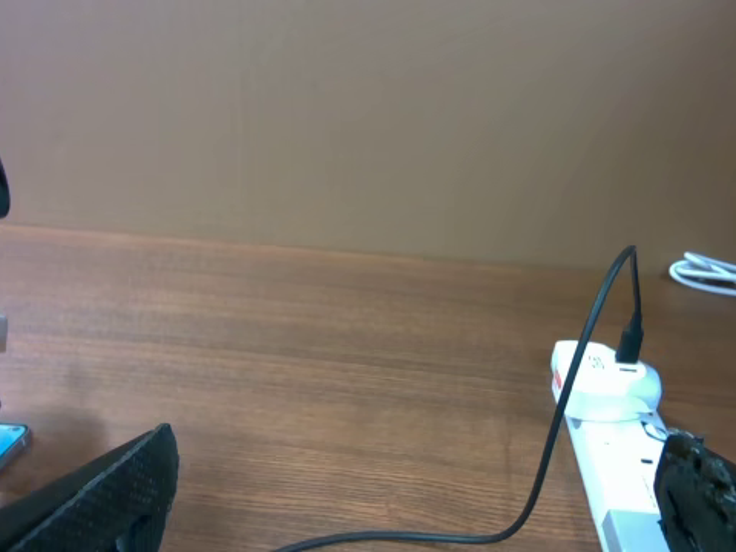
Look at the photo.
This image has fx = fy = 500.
distance from fingertips to the phone - 13.7 inches.
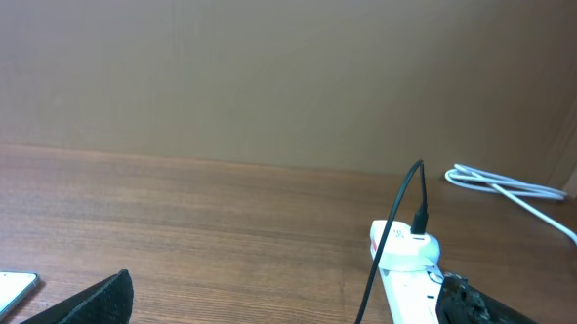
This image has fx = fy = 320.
distance from fingertips to the phone - 14.1 inches.
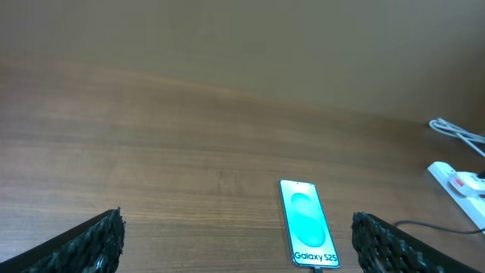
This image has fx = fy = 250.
distance from fingertips to the phone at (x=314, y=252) - 11.8 inches.
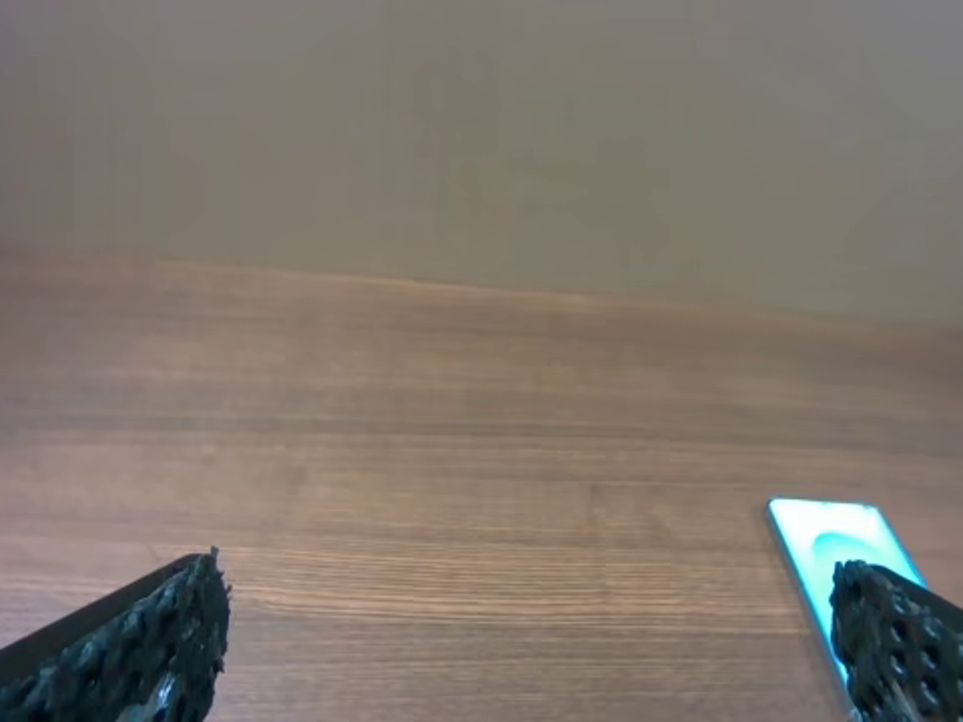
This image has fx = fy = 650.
distance from fingertips to the phone - 12.9 inches.
